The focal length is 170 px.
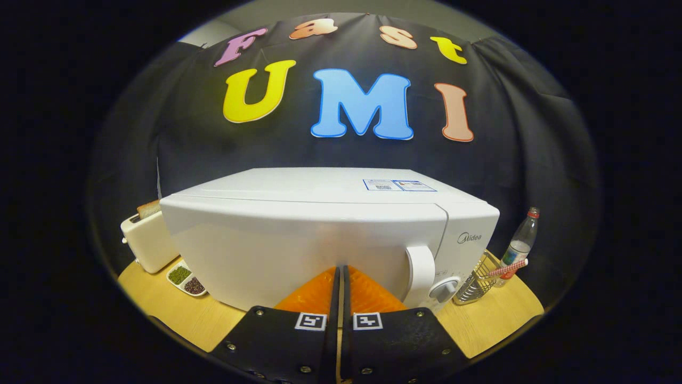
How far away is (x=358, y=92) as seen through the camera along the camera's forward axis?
1.580 feet

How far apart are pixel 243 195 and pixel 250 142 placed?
0.498m

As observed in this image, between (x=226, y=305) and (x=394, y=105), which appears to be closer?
(x=226, y=305)

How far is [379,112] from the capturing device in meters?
0.504

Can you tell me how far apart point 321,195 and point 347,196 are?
0.023 metres

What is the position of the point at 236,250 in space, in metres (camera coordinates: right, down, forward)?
(-0.098, 0.054, 0.129)

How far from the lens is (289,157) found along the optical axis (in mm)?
544

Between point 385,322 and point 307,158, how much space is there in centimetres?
55.3

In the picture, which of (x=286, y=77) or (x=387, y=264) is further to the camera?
(x=286, y=77)

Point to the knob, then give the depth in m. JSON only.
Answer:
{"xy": [444, 289], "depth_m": 0.139}

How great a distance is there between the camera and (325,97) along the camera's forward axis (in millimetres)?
486

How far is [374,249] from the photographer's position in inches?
4.89

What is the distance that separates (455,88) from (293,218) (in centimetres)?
79.3

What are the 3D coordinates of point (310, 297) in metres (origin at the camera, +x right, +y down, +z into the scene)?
(-0.022, 0.070, 0.091)

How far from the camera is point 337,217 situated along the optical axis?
117 mm

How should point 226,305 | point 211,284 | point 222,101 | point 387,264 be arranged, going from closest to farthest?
point 387,264 < point 211,284 < point 226,305 < point 222,101

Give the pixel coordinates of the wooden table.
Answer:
(495, 314)

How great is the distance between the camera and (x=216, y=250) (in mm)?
131

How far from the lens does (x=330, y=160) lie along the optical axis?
551 mm
